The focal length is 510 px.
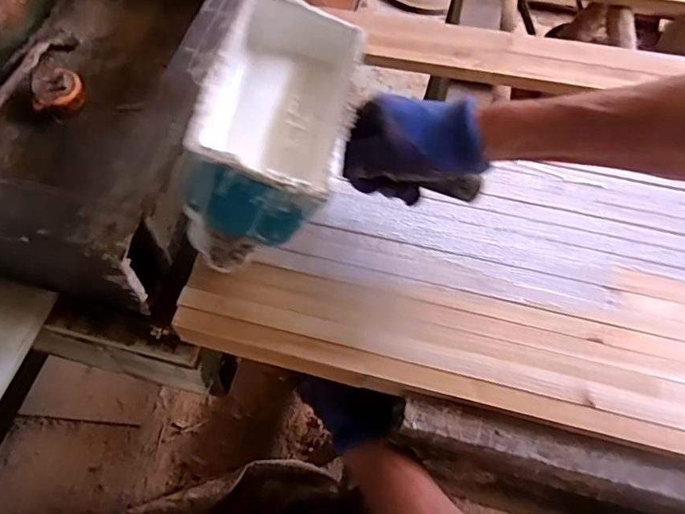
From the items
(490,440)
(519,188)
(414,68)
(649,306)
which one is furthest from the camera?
(414,68)

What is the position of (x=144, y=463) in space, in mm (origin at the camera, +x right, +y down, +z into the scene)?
(-467, 487, 1178)

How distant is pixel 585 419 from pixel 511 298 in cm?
11.0

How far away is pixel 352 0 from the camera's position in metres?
0.78

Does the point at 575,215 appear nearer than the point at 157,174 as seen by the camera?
No

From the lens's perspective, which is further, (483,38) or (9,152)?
(483,38)

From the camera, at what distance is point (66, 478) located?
1.17m

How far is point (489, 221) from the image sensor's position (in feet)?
1.65

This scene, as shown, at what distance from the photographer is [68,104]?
1.865 ft

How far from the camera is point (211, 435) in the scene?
1.22m

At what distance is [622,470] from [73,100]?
0.65 meters

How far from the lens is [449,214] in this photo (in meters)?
0.50

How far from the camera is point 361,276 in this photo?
0.46 metres

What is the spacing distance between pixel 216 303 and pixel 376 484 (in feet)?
0.67

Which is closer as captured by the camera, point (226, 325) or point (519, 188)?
point (226, 325)

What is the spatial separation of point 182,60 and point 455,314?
352 mm

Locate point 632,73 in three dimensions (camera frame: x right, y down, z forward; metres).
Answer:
(0.366, -0.232, 0.674)

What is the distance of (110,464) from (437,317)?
1.06 metres

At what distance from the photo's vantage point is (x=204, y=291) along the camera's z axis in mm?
448

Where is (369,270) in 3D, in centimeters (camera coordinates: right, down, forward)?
(2.4, 1.2, 46.6)

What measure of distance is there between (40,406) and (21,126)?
929 mm

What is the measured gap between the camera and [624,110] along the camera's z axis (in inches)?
13.56

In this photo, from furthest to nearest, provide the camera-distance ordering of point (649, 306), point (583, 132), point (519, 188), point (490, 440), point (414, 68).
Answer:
point (414, 68)
point (519, 188)
point (649, 306)
point (490, 440)
point (583, 132)
